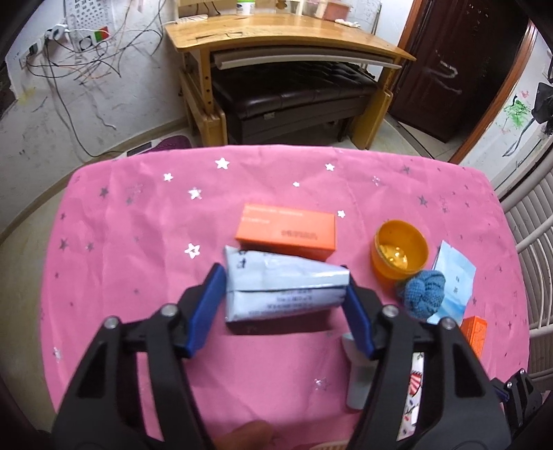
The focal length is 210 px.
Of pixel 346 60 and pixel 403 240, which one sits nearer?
pixel 403 240

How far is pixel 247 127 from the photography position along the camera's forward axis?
2.493ft

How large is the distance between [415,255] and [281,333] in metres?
0.106

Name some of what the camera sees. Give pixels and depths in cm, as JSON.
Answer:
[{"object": "open orange plastic cup", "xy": [399, 253], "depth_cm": 14.0}, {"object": "blue knitted ball", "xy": [423, 290], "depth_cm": 10.4}, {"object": "light blue paper sachet", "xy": [456, 281], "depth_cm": 12.3}, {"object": "flat orange cardboard box", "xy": [287, 229], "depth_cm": 11.8}]

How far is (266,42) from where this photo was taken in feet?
1.580

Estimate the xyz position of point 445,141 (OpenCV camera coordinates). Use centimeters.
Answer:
(174.8, -80.9, 163.9)

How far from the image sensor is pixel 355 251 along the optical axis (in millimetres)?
141

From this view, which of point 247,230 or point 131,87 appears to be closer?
point 247,230

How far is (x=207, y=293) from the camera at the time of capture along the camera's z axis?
0.089 m

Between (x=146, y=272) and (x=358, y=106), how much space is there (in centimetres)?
124.7

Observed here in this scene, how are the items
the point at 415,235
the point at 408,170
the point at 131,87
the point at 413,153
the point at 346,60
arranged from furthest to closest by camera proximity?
the point at 413,153, the point at 131,87, the point at 346,60, the point at 408,170, the point at 415,235

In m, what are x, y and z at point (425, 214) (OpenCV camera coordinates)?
(0.135, -0.003, 0.166)

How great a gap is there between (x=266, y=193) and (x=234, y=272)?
68 mm

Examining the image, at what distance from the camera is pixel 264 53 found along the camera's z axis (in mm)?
518

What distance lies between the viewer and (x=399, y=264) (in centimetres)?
13.6

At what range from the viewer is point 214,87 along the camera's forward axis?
0.737 metres

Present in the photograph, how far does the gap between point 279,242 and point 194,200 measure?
7.4 cm

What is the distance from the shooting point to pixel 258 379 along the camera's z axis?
3.76 inches
